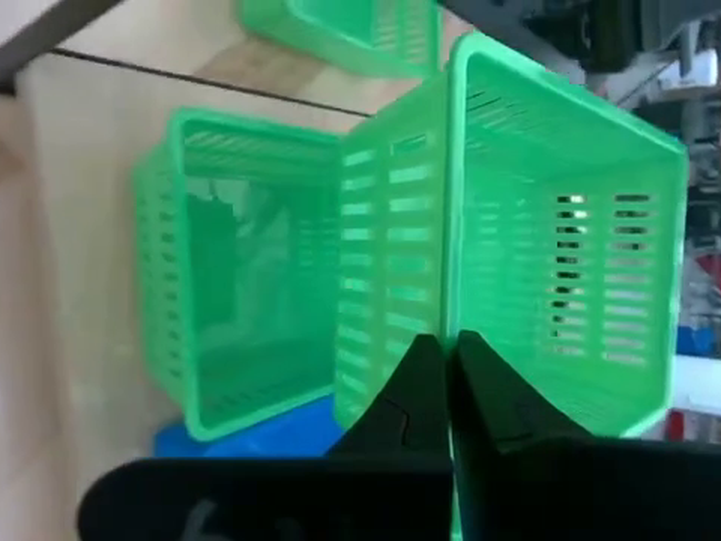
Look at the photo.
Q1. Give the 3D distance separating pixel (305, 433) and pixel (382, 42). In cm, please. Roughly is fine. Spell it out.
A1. thirty centimetres

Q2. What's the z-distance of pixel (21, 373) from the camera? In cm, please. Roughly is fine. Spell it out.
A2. twenty-one centimetres

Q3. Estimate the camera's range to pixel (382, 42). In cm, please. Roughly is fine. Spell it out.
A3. thirty-eight centimetres

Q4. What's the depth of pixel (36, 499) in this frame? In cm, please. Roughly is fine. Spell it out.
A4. twenty-two centimetres

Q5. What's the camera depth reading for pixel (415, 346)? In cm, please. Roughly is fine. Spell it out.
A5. ten centimetres

